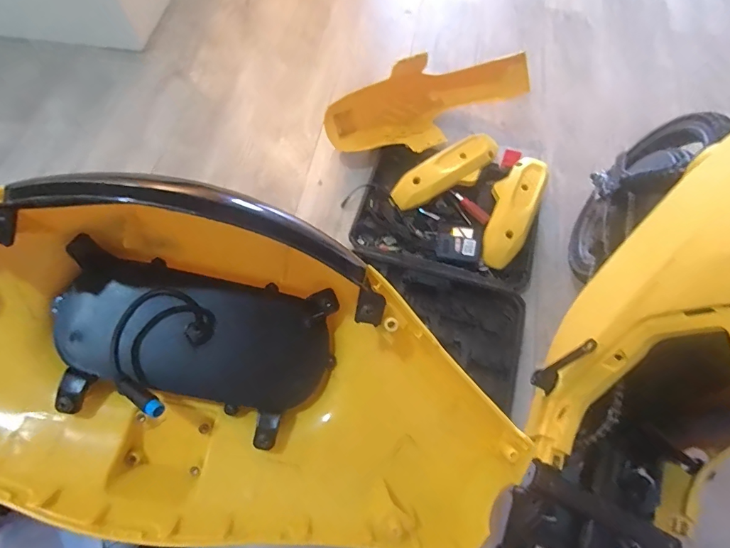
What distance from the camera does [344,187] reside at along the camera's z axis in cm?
108.8

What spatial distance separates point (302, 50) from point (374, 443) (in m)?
1.33

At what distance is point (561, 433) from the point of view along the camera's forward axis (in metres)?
0.58

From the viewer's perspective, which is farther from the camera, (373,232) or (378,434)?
(373,232)

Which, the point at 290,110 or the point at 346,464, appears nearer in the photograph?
the point at 346,464

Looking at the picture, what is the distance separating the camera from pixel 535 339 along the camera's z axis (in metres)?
0.95

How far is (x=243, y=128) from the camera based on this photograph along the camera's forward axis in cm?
119.5

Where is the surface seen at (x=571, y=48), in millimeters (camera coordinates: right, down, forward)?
(635, -694, 1330)

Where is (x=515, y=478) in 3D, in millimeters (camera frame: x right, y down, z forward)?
(82, 111, 235)

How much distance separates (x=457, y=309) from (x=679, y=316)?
0.48m

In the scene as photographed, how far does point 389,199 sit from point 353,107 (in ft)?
0.82

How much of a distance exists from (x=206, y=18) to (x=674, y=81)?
139.8cm

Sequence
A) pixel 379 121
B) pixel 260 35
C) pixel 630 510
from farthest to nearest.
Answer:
pixel 260 35, pixel 379 121, pixel 630 510

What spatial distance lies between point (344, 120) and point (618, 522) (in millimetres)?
968

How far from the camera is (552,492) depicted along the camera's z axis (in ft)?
1.85

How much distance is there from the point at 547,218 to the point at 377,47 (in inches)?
28.40

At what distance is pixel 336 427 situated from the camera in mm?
265

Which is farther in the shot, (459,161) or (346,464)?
(459,161)

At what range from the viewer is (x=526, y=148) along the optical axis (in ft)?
3.80

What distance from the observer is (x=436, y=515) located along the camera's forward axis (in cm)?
24.5

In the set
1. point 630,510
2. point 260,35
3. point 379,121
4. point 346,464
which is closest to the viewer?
point 346,464

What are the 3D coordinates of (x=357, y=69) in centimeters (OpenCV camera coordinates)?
(-2.2, -60.2, 127.4)

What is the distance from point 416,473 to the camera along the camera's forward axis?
10.06 inches
